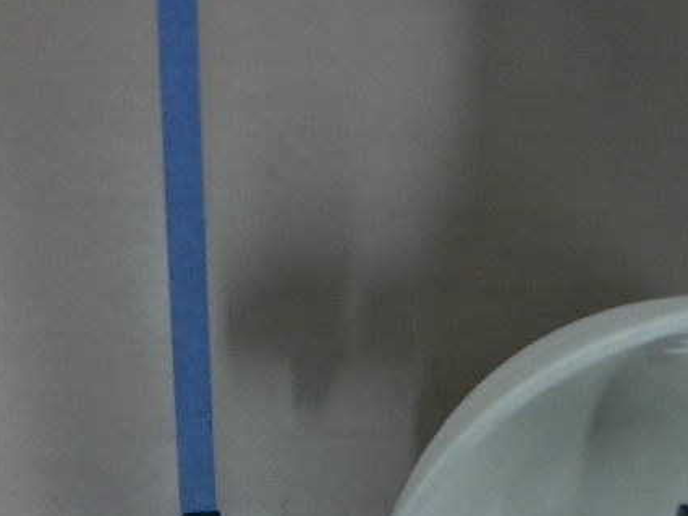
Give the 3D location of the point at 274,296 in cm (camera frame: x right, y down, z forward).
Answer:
(-1.8, 1.0, 20.0)

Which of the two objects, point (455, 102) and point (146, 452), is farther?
point (146, 452)

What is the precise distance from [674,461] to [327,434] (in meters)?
0.096

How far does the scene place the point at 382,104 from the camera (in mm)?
189

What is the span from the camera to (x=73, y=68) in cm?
19.2

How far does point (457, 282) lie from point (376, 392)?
3.7cm

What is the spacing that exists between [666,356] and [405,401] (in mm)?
71

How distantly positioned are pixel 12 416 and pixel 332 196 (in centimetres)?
10.7

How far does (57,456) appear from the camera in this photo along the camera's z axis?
8.31 inches

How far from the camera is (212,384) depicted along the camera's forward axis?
205mm

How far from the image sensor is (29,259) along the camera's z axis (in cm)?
20.2

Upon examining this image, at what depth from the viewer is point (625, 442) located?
0.202 m

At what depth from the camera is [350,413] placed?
0.672 feet

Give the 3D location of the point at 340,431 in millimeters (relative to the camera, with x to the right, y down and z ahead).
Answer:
(-1, 47, 206)

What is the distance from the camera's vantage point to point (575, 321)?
197 millimetres

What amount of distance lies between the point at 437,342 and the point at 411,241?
0.092 ft

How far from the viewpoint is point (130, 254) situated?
200mm

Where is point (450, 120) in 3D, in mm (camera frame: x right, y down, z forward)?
(27, -35, 189)
